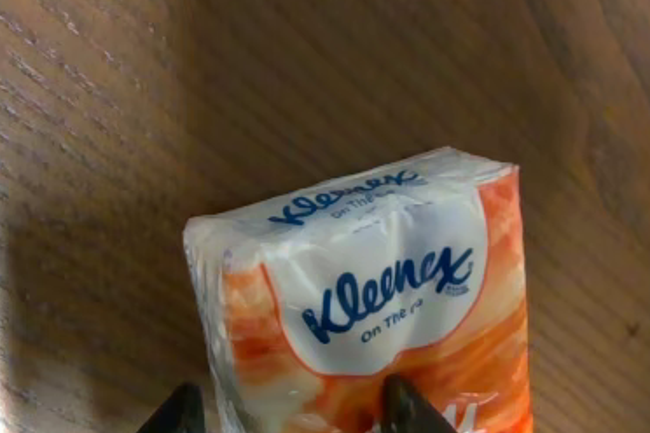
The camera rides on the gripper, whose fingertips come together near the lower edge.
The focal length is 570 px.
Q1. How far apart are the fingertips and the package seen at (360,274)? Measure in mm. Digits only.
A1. 32

